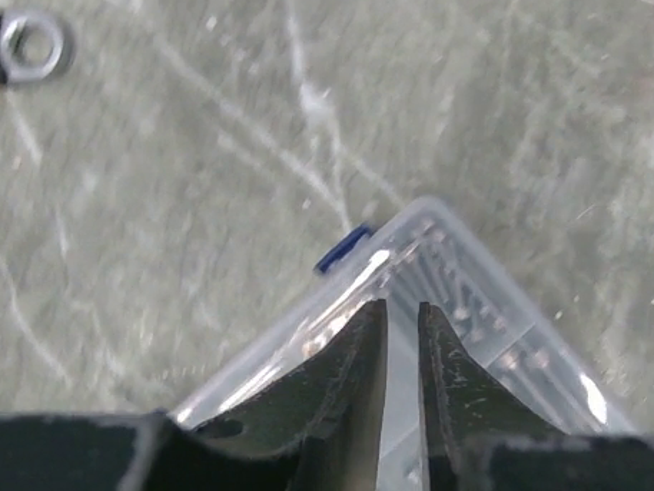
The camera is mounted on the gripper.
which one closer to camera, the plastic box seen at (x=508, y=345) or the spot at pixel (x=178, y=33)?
The plastic box seen at (x=508, y=345)
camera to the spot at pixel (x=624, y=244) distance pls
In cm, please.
26.5 centimeters
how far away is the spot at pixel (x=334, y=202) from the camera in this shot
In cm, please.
28.8 centimeters
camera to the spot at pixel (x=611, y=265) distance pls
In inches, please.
10.5 inches
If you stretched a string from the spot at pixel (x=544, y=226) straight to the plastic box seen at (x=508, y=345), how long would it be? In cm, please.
5.8 centimeters
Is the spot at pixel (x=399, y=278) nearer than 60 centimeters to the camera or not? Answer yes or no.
Yes
